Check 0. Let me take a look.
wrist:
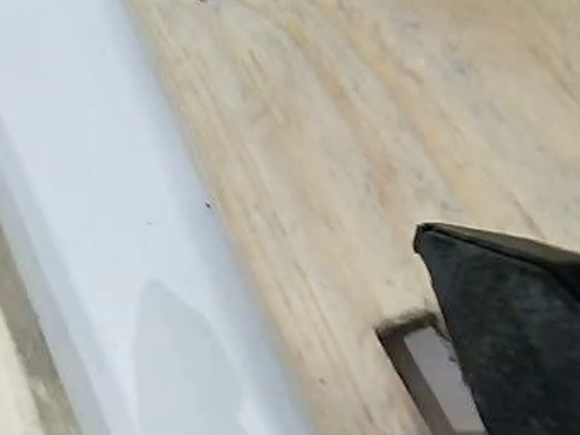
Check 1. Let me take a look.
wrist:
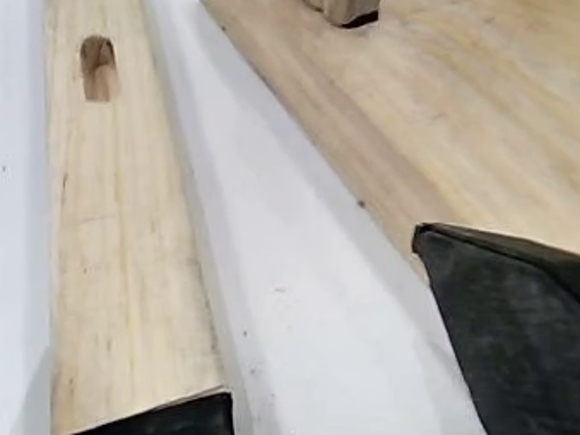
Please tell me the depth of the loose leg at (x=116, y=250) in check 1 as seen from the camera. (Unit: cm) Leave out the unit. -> 12.2
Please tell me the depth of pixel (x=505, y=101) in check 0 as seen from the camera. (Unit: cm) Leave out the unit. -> 15.8
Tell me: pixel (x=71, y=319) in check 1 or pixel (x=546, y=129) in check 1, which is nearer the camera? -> pixel (x=71, y=319) in check 1
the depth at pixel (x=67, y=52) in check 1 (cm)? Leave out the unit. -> 16.9
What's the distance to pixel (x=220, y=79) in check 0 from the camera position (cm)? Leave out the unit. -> 17.3
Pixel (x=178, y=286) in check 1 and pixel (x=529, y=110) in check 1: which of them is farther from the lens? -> pixel (x=529, y=110) in check 1
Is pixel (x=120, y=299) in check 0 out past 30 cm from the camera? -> No
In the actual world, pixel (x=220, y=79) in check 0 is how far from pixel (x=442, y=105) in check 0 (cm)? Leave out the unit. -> 6.9
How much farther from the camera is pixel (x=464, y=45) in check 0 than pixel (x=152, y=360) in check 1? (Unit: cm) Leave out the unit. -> 6.2
